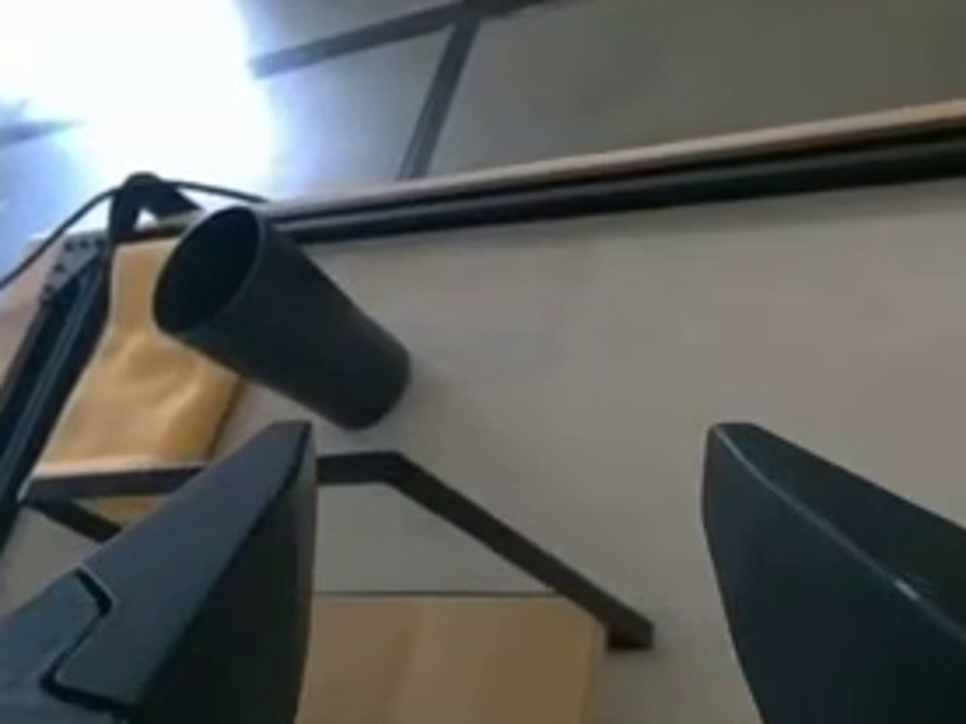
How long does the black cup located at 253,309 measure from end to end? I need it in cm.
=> around 14.4 centimeters
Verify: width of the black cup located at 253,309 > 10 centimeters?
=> no
